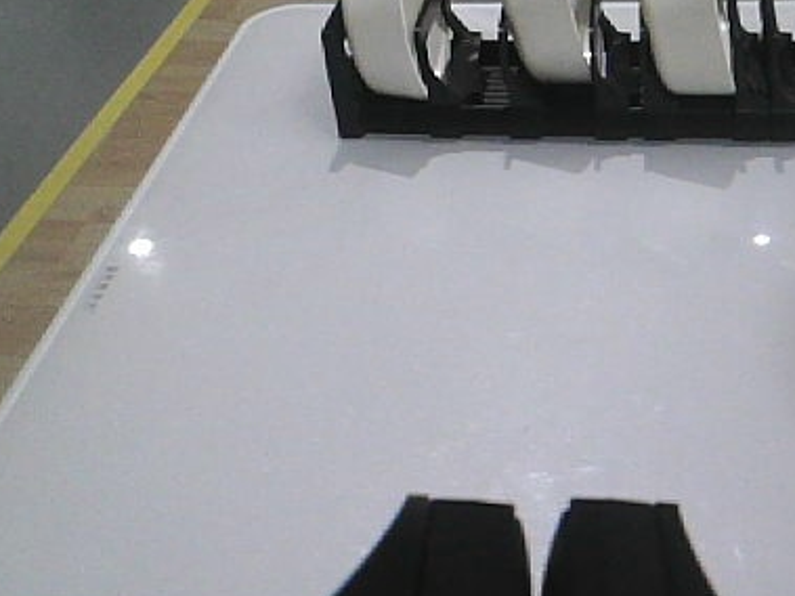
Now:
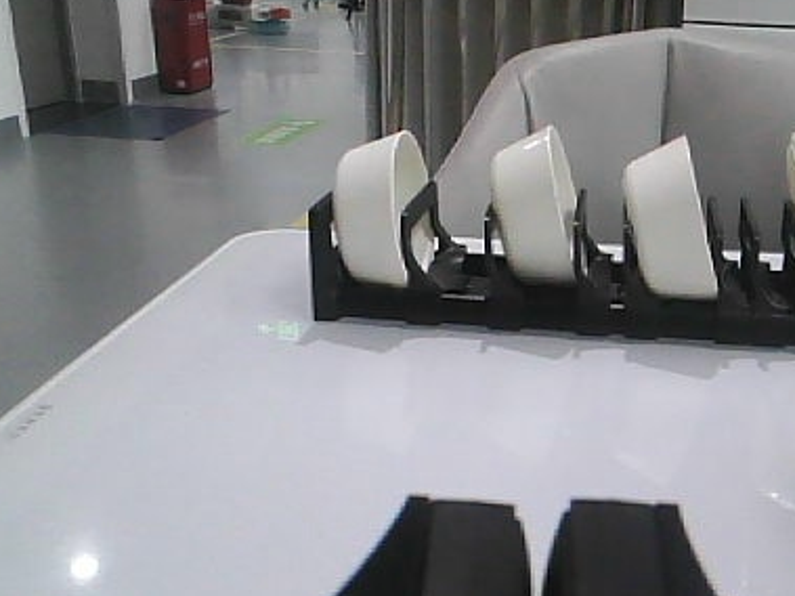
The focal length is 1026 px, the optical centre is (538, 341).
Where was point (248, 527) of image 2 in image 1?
[316, 398]
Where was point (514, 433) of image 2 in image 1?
[542, 271]
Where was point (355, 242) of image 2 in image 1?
[370, 56]
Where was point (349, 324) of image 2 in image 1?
[374, 141]
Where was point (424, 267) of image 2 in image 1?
[441, 74]
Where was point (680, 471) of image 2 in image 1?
[696, 307]
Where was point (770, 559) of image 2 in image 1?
[774, 404]
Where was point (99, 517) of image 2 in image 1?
[186, 395]
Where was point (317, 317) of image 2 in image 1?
[343, 135]
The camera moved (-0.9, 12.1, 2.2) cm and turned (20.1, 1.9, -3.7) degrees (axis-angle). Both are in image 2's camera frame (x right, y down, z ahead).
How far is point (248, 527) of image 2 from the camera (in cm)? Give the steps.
In image 1: (316, 398)
Lens distortion: small
With the camera's turn undone = (316, 398) rotated by (-20.1, -1.9, 3.7) degrees = (243, 767)
Disparity in y = 767 - 527 = 240 px
Pixels from centre = 767 - 341 = 426 px
Depth = (focal length * move down - pixels from centre * move ahead) / disparity = (1026 * 12.1 - 426 * 2.2) / 240 = (12414.6 - 937.2) / 240 = 11477.4 / 240 = 47.8 cm
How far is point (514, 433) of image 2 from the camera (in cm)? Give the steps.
In image 1: (542, 271)
Lens distortion: small
With the camera's turn undone = (542, 271) rotated by (-20.1, -1.9, 3.7) degrees = (500, 638)
Disparity in y = 638 - 433 = 205 px
Pixels from centre = 638 - 341 = 297 px
Depth = (focal length * move down - pixels from centre * move ahead) / disparity = (1026 * 12.1 - 297 * 2.2) / 205 = (12414.6 - 653.4) / 205 = 11761.2 / 205 = 57.4 cm
